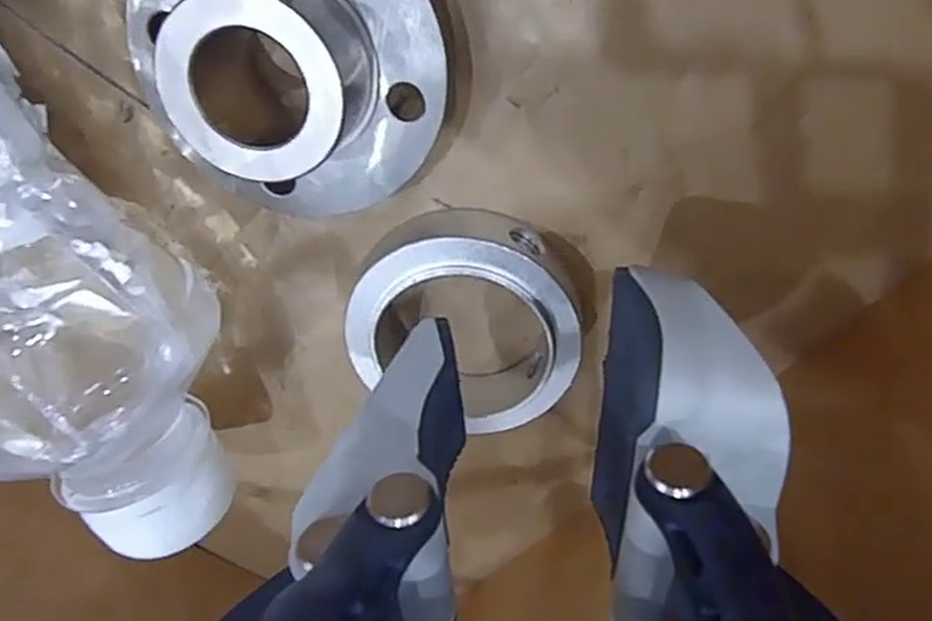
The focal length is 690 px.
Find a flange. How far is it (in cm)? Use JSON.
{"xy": [286, 40], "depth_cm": 11.0}
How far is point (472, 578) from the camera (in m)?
0.221
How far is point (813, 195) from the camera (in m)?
0.147
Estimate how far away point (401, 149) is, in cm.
13.1
